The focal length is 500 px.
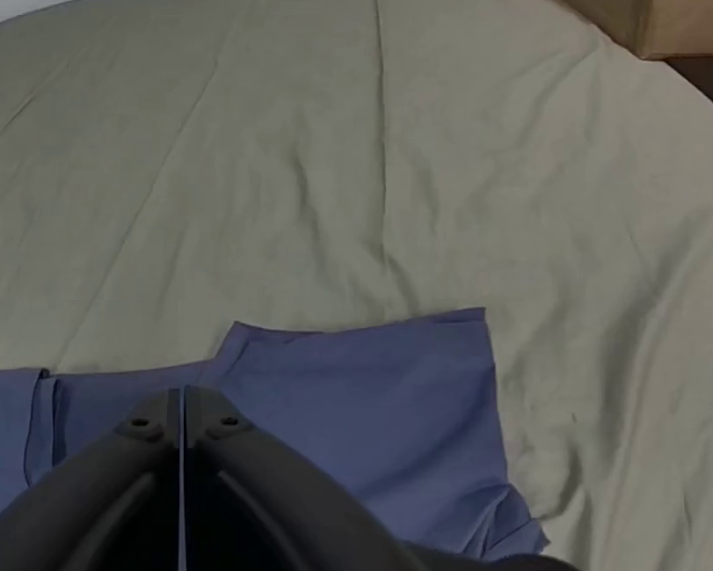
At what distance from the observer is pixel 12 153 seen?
474 millimetres

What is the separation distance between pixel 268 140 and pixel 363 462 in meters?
0.325

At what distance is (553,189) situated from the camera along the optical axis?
440 millimetres

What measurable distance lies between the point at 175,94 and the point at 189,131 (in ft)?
0.306

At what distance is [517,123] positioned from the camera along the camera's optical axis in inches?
19.61

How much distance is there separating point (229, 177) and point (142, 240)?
0.341ft

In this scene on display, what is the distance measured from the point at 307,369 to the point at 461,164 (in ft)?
0.809

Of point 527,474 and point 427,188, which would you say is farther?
point 427,188

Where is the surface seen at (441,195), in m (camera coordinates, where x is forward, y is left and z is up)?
(0.432, -0.076, 0.074)

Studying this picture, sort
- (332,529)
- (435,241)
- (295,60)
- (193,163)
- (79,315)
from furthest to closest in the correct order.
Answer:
(295,60)
(193,163)
(435,241)
(79,315)
(332,529)

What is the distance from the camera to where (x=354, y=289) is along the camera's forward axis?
0.371m

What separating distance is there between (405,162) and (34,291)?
13.81 inches

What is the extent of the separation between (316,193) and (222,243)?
95 millimetres

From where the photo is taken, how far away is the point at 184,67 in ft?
1.932

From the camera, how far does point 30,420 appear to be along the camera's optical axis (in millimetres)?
283

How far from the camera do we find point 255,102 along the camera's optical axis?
0.525 m

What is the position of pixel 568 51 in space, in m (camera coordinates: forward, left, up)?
(0.604, -0.306, 0.286)

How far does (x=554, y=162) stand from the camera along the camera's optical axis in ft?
1.514

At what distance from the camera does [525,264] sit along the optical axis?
388 millimetres

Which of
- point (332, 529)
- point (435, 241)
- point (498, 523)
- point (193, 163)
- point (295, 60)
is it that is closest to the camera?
point (332, 529)

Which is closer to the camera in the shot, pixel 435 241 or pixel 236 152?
pixel 435 241

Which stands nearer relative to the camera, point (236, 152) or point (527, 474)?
point (527, 474)

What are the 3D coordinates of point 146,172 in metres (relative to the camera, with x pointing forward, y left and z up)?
(0.450, 0.204, 0.110)
